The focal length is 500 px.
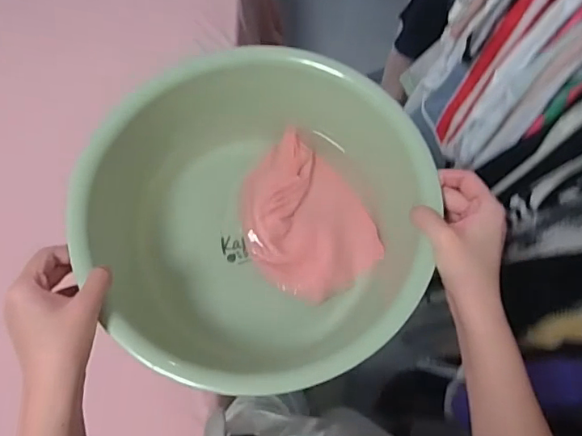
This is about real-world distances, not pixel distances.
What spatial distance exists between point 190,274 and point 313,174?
0.551ft

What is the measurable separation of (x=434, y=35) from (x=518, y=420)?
2.361ft

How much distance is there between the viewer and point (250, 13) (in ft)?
4.24

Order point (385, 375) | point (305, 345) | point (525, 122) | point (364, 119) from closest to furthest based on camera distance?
point (305, 345)
point (364, 119)
point (525, 122)
point (385, 375)

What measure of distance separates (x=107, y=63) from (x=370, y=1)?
39.43 inches

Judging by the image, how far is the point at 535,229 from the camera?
59.3 centimetres

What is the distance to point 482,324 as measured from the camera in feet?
1.27

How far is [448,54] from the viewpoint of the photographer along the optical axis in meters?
0.84

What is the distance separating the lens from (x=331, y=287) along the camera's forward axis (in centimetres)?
49.9

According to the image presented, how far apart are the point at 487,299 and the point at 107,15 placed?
1.05m

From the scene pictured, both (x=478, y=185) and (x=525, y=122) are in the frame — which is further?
(x=525, y=122)

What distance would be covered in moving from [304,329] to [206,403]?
0.40 metres

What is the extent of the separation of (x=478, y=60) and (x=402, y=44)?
0.30 metres

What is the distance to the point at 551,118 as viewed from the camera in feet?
1.87

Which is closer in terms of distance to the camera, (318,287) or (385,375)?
(318,287)

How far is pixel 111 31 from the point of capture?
1146 mm

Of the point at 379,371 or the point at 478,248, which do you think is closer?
the point at 478,248

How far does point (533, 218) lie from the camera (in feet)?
1.93

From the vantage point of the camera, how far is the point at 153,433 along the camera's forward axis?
2.491ft

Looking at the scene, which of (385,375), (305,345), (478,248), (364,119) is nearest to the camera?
(478,248)

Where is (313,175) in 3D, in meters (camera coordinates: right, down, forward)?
(0.024, -0.046, 0.547)

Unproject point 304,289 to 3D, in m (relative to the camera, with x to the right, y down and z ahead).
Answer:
(0.013, 0.071, 0.495)

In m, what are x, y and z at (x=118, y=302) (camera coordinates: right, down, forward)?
(-0.162, 0.079, 0.473)
